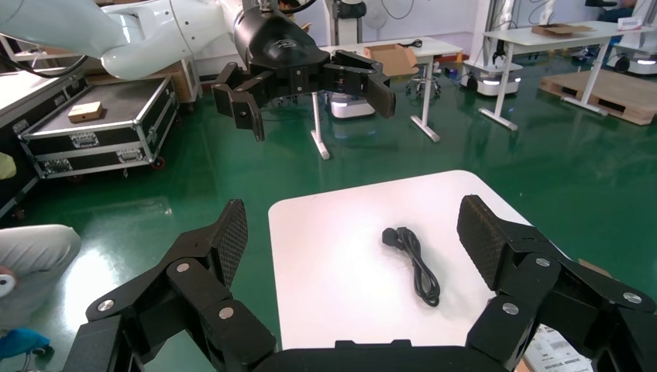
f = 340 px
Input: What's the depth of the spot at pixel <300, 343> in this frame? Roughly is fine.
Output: It's 0.58 metres away.
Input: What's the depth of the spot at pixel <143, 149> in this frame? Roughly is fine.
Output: It's 2.06 metres away.
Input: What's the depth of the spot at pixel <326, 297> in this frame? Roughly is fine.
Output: It's 0.66 metres away.
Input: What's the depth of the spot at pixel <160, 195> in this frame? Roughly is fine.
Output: It's 2.11 metres away.
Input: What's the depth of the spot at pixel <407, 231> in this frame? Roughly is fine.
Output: It's 0.75 metres away.
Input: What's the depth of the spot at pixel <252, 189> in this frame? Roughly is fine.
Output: It's 2.14 metres away.
